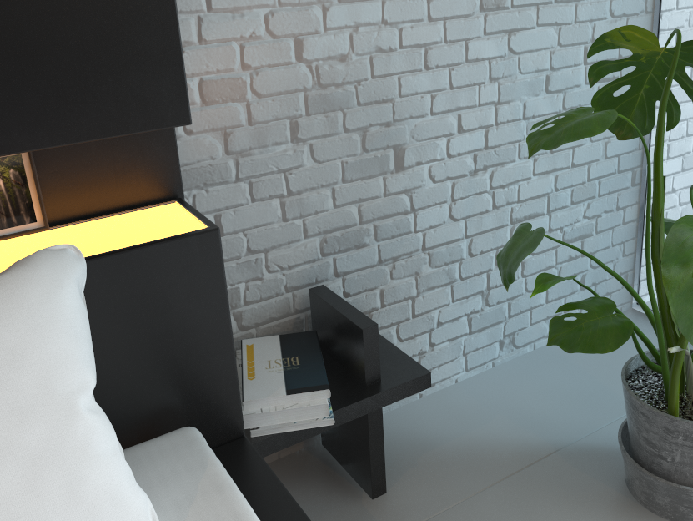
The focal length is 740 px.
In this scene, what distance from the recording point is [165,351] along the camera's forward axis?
1.34 m

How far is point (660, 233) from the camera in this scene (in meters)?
1.45

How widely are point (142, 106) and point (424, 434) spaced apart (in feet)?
3.81

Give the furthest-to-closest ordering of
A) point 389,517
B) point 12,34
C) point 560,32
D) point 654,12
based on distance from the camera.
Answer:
point 654,12 > point 560,32 > point 389,517 > point 12,34

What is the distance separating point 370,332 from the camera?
161 cm

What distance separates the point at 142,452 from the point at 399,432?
34.3 inches

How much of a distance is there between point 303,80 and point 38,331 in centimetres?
84

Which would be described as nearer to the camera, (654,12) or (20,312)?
(20,312)

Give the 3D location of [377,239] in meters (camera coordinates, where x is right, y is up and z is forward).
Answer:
(0.08, 0.05, 1.88)

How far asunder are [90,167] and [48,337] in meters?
0.45

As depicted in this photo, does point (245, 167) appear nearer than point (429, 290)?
Yes

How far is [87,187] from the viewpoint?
139 centimetres

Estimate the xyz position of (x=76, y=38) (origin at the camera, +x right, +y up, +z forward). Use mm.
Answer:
(-441, 362, 1193)

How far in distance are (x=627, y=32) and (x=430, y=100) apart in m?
0.50

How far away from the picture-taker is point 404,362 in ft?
5.71

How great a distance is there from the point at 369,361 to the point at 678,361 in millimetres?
640

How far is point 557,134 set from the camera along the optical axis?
128 centimetres

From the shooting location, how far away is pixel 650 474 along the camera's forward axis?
1623 millimetres

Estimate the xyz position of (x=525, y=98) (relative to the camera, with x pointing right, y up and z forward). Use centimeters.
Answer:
(49, 45, 198)

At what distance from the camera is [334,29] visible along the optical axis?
163 cm

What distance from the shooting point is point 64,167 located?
136 cm

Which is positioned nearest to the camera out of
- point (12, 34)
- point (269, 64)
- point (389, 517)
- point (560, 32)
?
point (12, 34)

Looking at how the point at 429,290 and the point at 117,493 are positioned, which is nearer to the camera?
the point at 117,493
